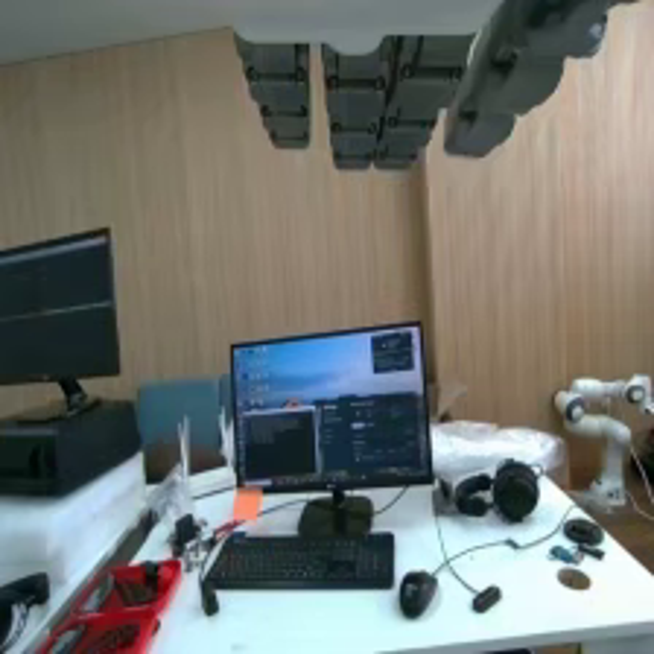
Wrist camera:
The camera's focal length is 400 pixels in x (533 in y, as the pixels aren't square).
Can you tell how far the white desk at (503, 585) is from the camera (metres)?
Along the camera's viewing axis, the white desk at (503, 585) is 0.82 meters out.
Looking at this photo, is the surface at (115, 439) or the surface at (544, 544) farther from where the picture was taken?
Looking at the surface at (115, 439) and the surface at (544, 544), the one further back is the surface at (115, 439).
